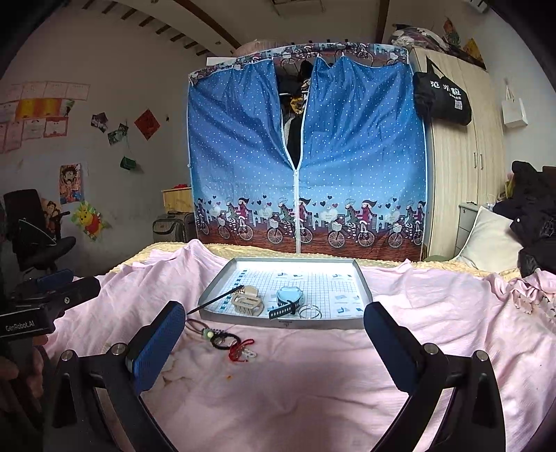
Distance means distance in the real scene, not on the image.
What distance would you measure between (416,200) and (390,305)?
0.905 meters

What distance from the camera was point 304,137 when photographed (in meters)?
1.091

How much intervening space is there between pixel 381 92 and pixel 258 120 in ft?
2.411

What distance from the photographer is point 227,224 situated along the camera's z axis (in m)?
1.359

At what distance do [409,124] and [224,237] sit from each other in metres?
1.342

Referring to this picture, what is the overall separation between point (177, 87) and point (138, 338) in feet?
11.529

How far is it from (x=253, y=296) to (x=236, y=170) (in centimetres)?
99.8

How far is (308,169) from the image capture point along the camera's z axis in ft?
3.643

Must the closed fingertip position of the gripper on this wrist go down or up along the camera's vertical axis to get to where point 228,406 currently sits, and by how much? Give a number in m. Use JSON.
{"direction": "down", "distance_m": 0.152}

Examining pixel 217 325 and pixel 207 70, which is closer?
pixel 217 325

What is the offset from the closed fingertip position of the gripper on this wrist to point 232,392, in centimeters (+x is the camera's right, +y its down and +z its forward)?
(-5.2, 14.6, 8.0)

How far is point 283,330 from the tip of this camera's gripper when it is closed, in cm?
26.1

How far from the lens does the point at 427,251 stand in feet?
3.537

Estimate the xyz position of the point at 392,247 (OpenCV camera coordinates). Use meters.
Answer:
(0.676, 0.029, 1.095)

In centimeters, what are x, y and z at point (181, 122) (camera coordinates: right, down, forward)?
(-133.8, -172.2, 250.5)

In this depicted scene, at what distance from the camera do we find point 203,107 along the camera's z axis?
1.206m

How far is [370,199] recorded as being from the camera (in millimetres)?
1036

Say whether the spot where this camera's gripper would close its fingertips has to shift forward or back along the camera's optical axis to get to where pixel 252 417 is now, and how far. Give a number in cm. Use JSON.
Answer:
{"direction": "forward", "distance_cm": 4.9}

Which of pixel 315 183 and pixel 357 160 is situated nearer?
pixel 357 160

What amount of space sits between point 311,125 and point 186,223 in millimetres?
1083

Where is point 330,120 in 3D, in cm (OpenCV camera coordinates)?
(30.8, -67.2, 101.0)

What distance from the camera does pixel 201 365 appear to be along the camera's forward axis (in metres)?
0.248

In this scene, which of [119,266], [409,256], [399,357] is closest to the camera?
[399,357]

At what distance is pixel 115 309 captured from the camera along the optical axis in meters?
0.347

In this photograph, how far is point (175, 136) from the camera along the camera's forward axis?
2466 mm

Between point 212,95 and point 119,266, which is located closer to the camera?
point 119,266

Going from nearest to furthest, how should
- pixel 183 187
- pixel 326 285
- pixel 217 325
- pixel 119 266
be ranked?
pixel 217 325 → pixel 326 285 → pixel 119 266 → pixel 183 187
